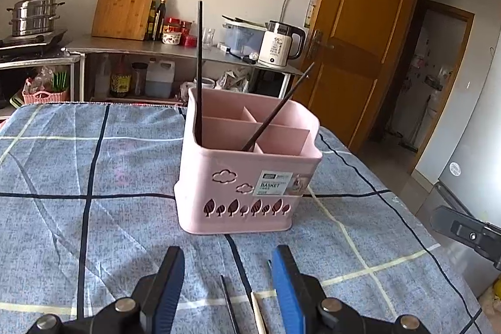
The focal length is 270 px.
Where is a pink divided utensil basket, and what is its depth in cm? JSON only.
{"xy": [248, 184], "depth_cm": 28.4}
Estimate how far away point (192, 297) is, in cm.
23.5
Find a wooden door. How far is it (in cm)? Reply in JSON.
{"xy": [358, 25], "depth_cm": 128.5}
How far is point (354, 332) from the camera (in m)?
0.063
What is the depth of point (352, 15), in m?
1.236
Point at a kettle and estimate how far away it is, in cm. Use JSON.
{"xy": [281, 46], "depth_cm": 117.9}
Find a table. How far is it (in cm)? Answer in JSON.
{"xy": [54, 215], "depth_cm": 26.5}
